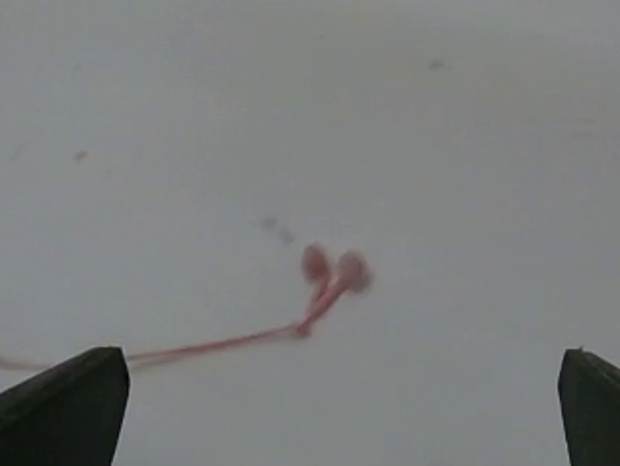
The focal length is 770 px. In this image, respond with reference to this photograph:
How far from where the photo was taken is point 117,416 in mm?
150

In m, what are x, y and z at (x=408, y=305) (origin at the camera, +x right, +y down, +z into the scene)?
(0.049, 0.036, 0.379)

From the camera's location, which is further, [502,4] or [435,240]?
[502,4]

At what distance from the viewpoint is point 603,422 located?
0.120 metres

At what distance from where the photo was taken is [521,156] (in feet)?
1.443

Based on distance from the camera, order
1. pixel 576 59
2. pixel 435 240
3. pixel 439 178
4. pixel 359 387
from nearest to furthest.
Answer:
pixel 359 387, pixel 435 240, pixel 439 178, pixel 576 59

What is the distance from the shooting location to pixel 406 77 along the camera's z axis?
0.494 m

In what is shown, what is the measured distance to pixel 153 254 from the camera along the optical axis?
1.365 ft

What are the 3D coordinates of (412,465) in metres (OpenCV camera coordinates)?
(0.044, 0.100, 0.325)

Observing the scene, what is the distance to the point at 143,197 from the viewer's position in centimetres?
44.4

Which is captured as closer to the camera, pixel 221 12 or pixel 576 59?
pixel 576 59

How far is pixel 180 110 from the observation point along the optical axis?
0.491 metres

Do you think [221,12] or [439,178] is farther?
[221,12]

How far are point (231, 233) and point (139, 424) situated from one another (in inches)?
4.62

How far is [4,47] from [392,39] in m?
0.268

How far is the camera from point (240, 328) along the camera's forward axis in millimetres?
380

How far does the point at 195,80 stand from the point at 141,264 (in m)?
0.151

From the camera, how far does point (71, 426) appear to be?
0.414 ft

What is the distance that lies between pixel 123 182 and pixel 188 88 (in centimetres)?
8.6

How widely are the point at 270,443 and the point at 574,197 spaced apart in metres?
0.214

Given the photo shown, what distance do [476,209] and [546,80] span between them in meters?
0.122

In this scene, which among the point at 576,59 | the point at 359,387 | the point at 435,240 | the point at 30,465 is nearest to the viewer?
the point at 30,465

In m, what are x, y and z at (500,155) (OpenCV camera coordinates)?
(0.111, -0.045, 0.442)
